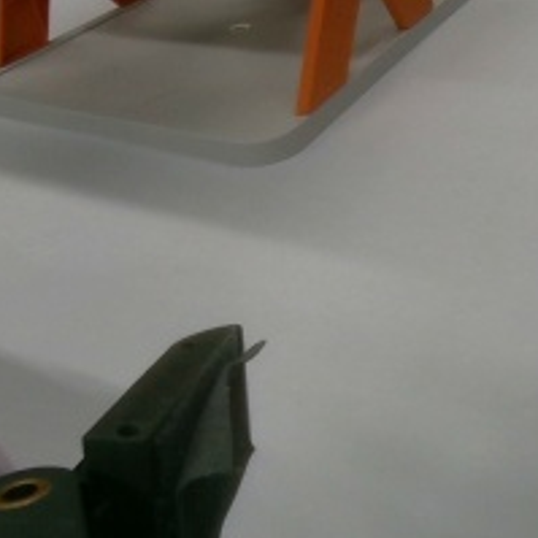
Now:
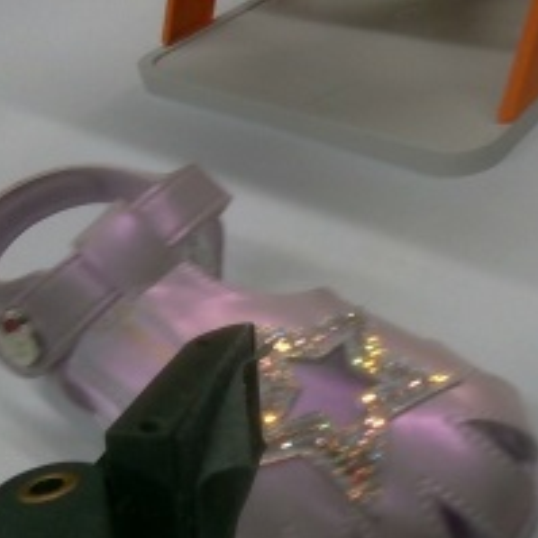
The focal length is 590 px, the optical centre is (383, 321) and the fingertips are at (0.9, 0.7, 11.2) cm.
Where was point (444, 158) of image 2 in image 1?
[246, 148]
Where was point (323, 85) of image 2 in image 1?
[146, 94]
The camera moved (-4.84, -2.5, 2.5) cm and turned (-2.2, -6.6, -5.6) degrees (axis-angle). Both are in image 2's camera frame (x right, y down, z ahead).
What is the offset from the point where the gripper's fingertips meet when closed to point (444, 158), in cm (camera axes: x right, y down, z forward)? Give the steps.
Match in image 1: (246, 148)
Lens distortion: small
Corrected for the turn = (246, 148) rotated by (2.2, 6.6, 5.6) degrees = (333, 117)
Shift in x = 333 - 444 = -111 px
Pixels from centre = 333 - 383 = -50 px
Depth = (focal length · move right - pixels from centre · move ahead) / shift = (590 · (-4.84) - (-50) · 2.5) / (-111) = (-2855.6 - (-125)) / (-111) = -2730.6 / (-111) = 24.6 cm
Right of the camera = (x - centre x) · depth / focal length = (444 - 383) · 24.6 / 590 = 2.5 cm
Down from the camera = (y - centre y) · depth / focal length = (158 - 321) · 24.6 / 590 = -6.8 cm
From the fingertips = (right, down, depth) - fingertips = (2.5, -6.8, 24.6) - (0.9, 0.7, 11.2) = (1.6, -7.5, 13.4) cm
Between the fingers? no
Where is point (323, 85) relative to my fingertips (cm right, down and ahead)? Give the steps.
Match in image 1: (146, 94)
Lens distortion: small
Corrected for the turn = (146, 94) rotated by (2.2, 6.6, 5.6) degrees = (242, 58)
Shift in x = 242 - 323 = -81 px
Pixels from centre = 242 - 383 = -141 px
Depth = (focal length · move right - pixels from centre · move ahead) / shift = (590 · (-4.84) - (-141) · 2.5) / (-81) = (-2855.6 - (-352.5)) / (-81) = -2503.1 / (-81) = 30.9 cm
Right of the camera = (x - centre x) · depth / focal length = (323 - 383) · 30.9 / 590 = -3.1 cm
Down from the camera = (y - centre y) · depth / focal length = (85 - 321) · 30.9 / 590 = -12.4 cm
From the fingertips = (right, down, depth) - fingertips = (-3.1, -12.4, 30.9) - (0.9, 0.7, 11.2) = (-4.0, -13.1, 19.7) cm
Between the fingers? no
